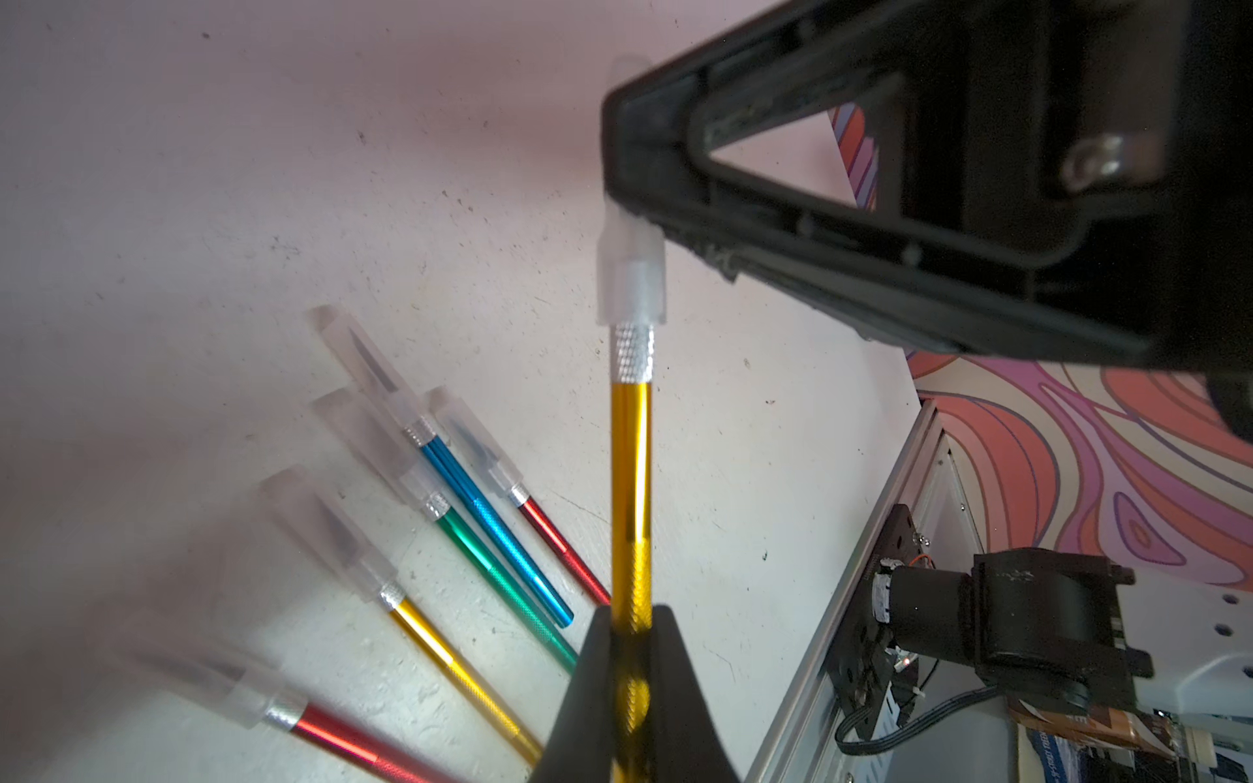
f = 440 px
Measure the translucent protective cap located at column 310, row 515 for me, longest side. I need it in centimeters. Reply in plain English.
A ruler laid along the translucent protective cap located at column 310, row 515 would read about 4.8cm.
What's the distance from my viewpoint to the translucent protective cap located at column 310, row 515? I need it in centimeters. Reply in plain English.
In camera coordinates, the translucent protective cap located at column 310, row 515 has a depth of 13.8cm.
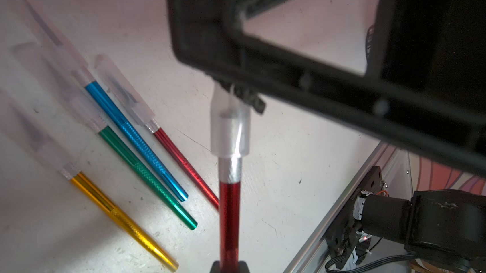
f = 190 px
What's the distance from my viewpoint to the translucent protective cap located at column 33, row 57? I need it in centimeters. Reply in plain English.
In camera coordinates, the translucent protective cap located at column 33, row 57 has a depth of 10.2cm.
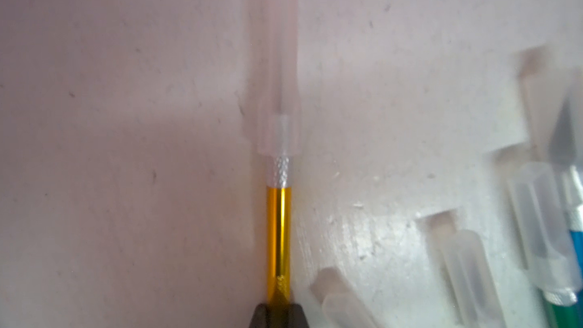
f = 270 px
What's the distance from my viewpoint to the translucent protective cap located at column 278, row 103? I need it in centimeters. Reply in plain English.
In camera coordinates, the translucent protective cap located at column 278, row 103 has a depth of 8.0cm.
